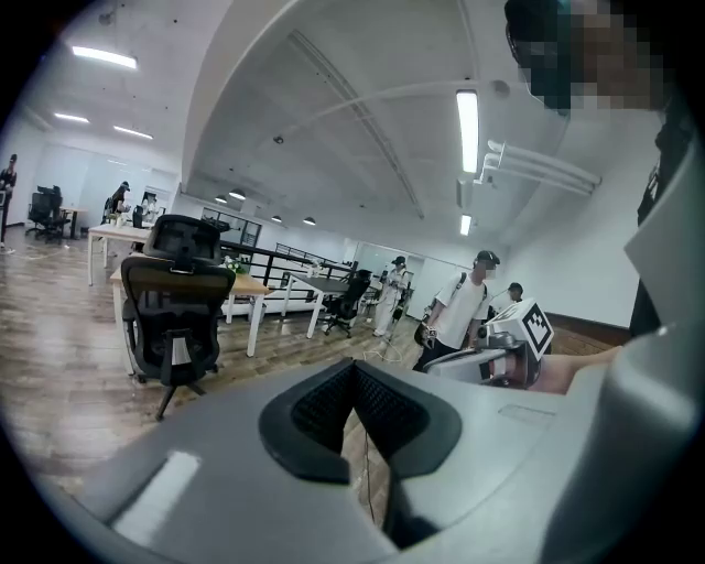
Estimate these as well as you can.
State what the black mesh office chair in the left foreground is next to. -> The black mesh office chair is next to a desk with a wooden top and white legs.
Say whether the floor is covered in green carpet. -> No, it looks like wood planks.
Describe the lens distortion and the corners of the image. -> Fisheye distortion with dark corners
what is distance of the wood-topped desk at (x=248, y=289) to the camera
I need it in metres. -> 1.30 meters
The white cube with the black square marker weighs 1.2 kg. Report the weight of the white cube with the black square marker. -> The white cube with the black square marker weighs 1.2 kg.
